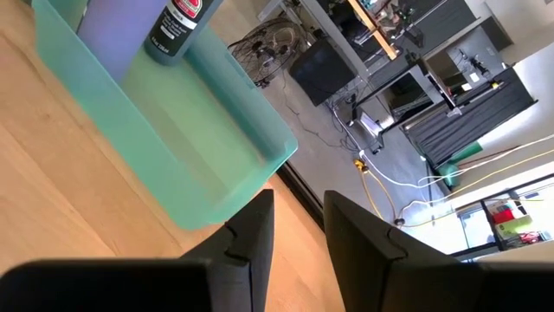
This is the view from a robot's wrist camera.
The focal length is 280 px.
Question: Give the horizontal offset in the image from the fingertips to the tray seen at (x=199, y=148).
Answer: 4 in to the left

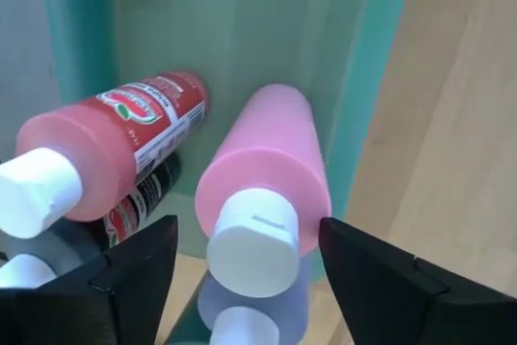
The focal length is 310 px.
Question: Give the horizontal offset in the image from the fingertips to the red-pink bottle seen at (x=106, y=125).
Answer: 2 in to the left

